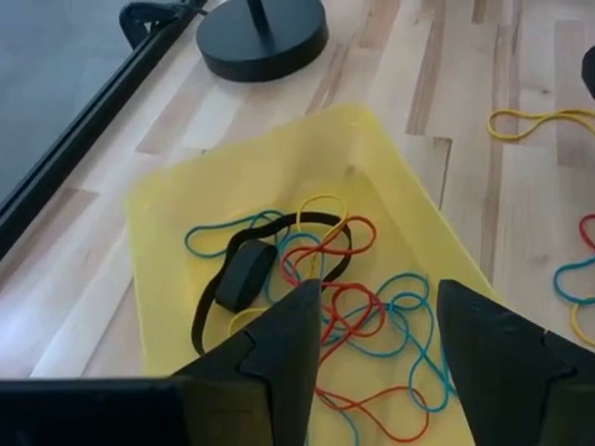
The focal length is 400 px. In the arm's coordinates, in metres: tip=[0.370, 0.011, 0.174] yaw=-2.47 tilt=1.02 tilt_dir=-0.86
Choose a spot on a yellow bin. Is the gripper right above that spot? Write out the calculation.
Yellow bin: at (167, 212)
Where the gripper would land: (384, 429)
Error right in the picture ≈ -0.158 m
Error up in the picture ≈ 0.150 m
Picture right, in the arm's axes = (cos(yaw), sin(yaw)) = (cos(-2.47), sin(-2.47)) = (-0.783, -0.622)
Picture up, in the arm's axes = (-sin(yaw), cos(yaw)) = (0.622, -0.783)
Move = error right × picture right + error up × picture up = -0.158 × (-0.783, -0.622) + 0.150 × (0.622, -0.783) = (0.217, -0.019) m
Goal = tip + move = (0.370, 0.011) + (0.217, -0.019) = (0.587, -0.008) m
Distance to move = √(0.217² + (-0.019)²) = 0.218 m
Lined up (within 0.02 m)? 0.218 ≥ 0.02, so no
